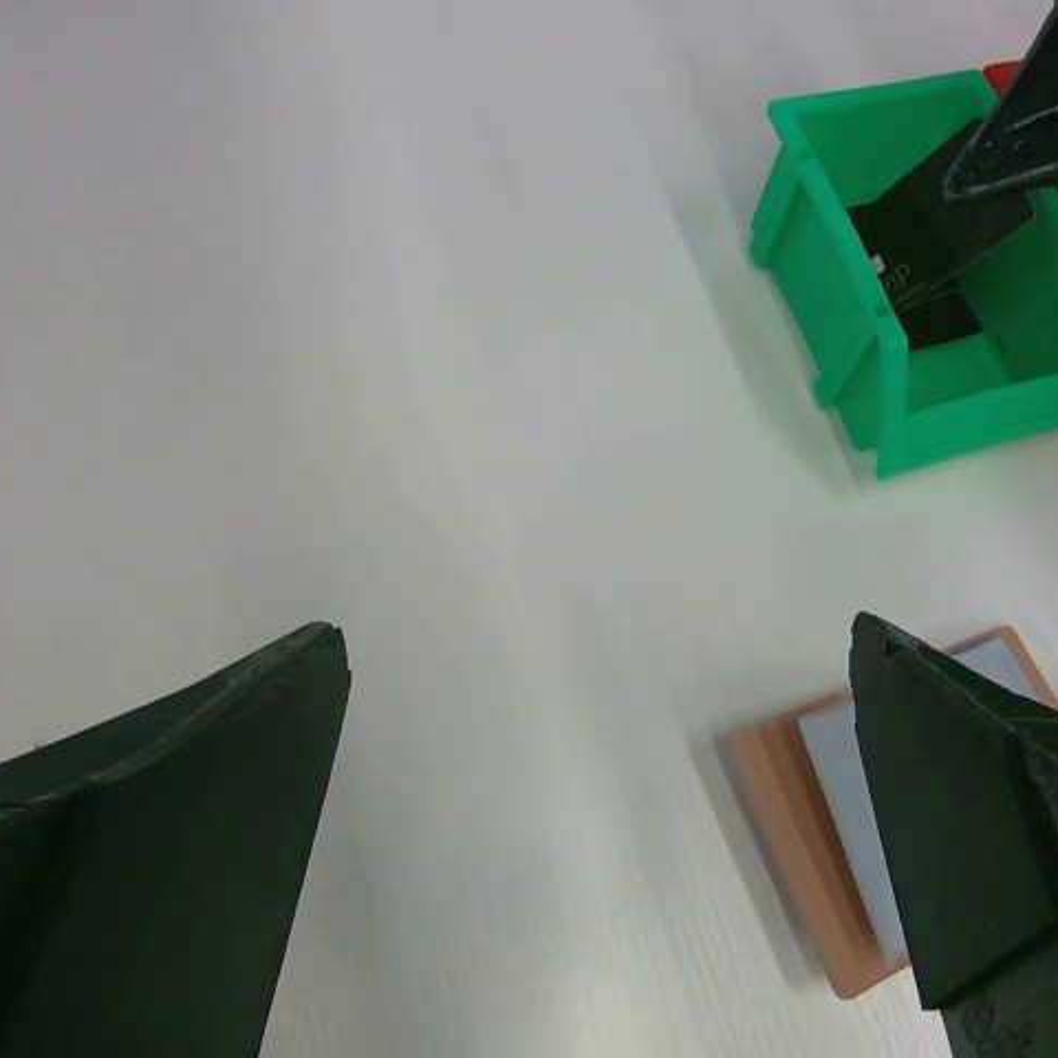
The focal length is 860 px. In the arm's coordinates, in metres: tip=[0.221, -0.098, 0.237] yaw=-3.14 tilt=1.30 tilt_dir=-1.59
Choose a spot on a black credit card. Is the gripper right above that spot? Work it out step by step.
Black credit card: at (926, 239)
Where the gripper would land: (546, 803)
Gap right in the image: about 0.175 m
Gap up in the image: about 0.261 m
Image right, in the arm's axes = (cos(yaw), sin(yaw)) = (cos(-3.14), sin(-3.14)) = (-1.000, -0.002)
Image up, in the arm's axes = (-sin(yaw), cos(yaw)) = (0.002, -1.000)
Move = gap right * image right + gap up * image up = 0.175 * (-1.000, -0.002) + 0.261 * (0.002, -1.000) = (-0.174, -0.261) m
New position = tip + move = (0.221, -0.098) + (-0.174, -0.261) = (0.047, -0.359) m
Distance to move = sqrt((-0.174)^2 + (-0.261)^2) = 0.314 m
Lined up (within 0.02 m)? 0.314 >= 0.02, so no
